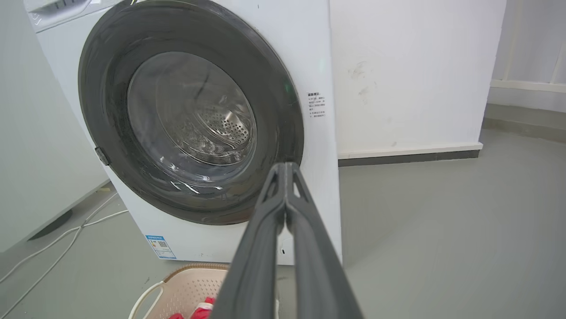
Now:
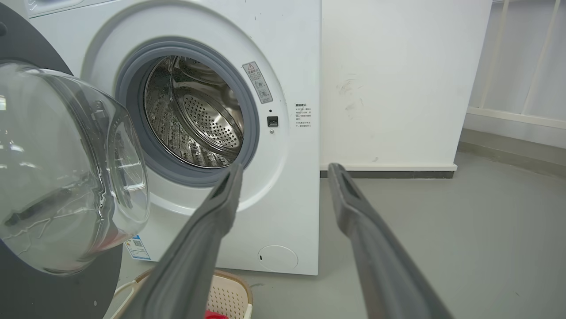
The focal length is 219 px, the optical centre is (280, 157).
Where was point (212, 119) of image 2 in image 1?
[224, 117]
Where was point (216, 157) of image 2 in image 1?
[230, 153]
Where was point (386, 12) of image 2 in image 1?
out of view
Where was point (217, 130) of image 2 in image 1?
[229, 127]
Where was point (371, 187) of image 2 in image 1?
[390, 173]
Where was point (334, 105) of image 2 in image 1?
[347, 90]
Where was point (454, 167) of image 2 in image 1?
[480, 146]
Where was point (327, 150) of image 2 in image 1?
[343, 138]
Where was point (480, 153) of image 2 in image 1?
[506, 128]
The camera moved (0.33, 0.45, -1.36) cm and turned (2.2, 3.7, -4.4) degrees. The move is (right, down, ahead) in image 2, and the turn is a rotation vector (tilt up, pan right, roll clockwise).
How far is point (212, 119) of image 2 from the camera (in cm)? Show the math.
In image 1: (224, 117)
Lens distortion: small
Corrected for the turn = (224, 117) rotated by (-2.2, -3.7, 4.4) degrees = (212, 120)
Shift in y = 120 − 119 = 1 px, too small to triangulate
Depth by eye ≈ 87.4 cm
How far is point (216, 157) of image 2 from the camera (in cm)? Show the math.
In image 1: (230, 153)
Lens distortion: small
Corrected for the turn = (230, 153) rotated by (-2.2, -3.7, 4.4) degrees = (215, 157)
Shift in x = 215 − 216 = -1 px, too small to triangulate
Depth by eye ≈ 87.2 cm
